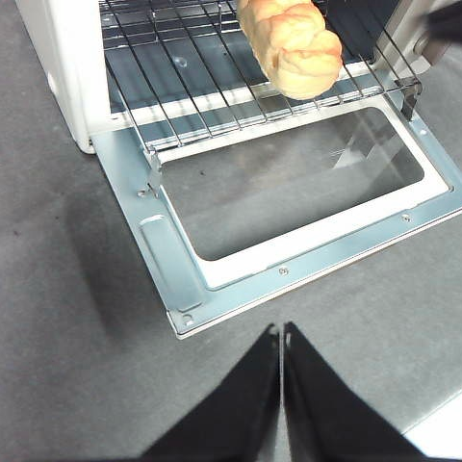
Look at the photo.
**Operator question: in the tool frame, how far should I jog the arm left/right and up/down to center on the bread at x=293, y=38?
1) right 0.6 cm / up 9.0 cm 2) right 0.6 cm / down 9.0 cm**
1

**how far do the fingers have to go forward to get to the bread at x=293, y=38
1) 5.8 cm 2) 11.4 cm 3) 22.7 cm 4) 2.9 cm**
3

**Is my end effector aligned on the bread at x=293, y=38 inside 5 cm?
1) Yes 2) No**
2

